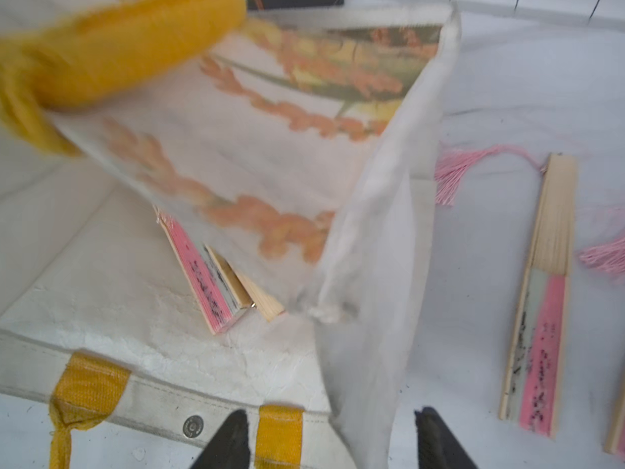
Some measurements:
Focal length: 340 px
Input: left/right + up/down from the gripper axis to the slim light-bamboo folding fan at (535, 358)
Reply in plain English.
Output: The gripper should go 14 cm to the right and 9 cm down.
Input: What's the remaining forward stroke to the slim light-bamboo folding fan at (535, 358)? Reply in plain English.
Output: 12 cm in the pointing direction.
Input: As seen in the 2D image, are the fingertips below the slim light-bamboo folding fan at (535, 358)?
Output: Yes.
